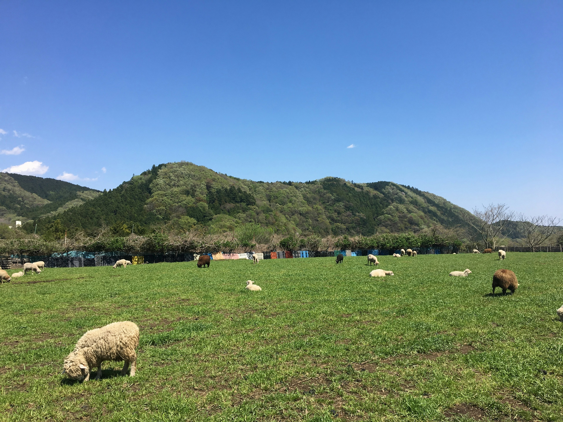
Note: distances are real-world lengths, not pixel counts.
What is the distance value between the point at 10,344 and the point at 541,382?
36.5 ft

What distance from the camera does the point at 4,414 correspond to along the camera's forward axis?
14.5 feet

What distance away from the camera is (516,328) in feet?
24.5

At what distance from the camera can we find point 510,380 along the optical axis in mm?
4875

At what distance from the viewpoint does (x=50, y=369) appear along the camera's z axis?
6.11 metres

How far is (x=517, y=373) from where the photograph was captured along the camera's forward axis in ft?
16.6

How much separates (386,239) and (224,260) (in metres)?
36.1

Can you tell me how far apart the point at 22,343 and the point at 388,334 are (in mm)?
8956

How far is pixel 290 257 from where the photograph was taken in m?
58.7

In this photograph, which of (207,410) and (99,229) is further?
(99,229)

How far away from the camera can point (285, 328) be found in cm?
846

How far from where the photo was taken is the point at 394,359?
601cm

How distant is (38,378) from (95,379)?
109cm

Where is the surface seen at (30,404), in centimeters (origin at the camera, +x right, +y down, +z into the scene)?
(-379, 292, 473)

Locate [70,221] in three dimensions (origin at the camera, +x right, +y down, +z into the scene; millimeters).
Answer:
(-47922, 2319, 71375)

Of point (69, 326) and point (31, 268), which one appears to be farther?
point (31, 268)

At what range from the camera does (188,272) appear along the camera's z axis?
23719 mm

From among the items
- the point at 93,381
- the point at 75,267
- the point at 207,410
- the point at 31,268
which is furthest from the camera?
the point at 75,267

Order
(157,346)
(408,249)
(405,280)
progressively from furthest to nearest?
(408,249)
(405,280)
(157,346)

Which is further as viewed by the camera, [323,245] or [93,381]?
[323,245]

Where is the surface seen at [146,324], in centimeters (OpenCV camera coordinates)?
(-401, 335, 929)

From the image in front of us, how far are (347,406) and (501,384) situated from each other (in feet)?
8.05

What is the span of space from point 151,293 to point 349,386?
11807 millimetres
